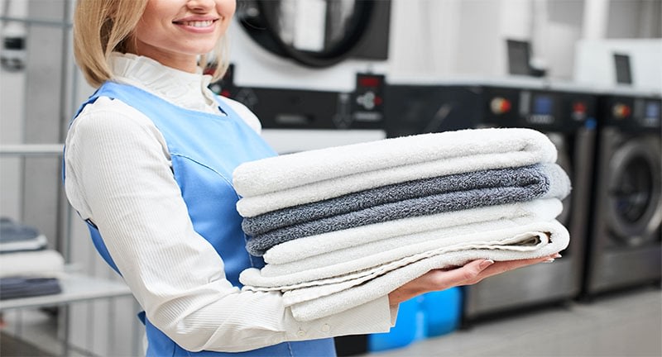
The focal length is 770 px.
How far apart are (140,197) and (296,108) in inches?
64.2

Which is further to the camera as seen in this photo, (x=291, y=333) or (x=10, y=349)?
(x=10, y=349)

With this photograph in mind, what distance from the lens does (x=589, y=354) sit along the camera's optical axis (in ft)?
10.6

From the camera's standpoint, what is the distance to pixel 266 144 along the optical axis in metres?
1.26

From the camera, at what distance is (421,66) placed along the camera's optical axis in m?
4.32

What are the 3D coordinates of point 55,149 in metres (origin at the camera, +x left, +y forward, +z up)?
(0.72, 2.03, 0.07)

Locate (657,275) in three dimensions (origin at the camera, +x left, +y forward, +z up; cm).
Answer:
(-183, 436, -55)

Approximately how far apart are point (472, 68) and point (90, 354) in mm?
2896

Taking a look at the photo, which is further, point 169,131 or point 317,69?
point 317,69

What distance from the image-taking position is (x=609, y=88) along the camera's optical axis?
3980 mm

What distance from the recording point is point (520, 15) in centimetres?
481

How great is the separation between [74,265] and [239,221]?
1.49m

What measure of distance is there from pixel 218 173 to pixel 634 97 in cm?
349

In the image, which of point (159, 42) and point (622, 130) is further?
point (622, 130)

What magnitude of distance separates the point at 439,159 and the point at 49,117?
6.73ft

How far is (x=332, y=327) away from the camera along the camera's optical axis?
0.93 metres

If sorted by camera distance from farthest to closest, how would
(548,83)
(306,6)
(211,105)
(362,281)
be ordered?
1. (548,83)
2. (306,6)
3. (211,105)
4. (362,281)

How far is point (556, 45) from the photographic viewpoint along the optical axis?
5.20 metres

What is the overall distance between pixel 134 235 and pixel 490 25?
3876 mm

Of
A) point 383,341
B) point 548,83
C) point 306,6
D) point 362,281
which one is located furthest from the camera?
point 548,83

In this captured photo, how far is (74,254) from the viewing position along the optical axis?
2484mm

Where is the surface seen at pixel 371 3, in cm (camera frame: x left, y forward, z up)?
(-14, 262, 59)

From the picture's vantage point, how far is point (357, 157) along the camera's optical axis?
0.92m
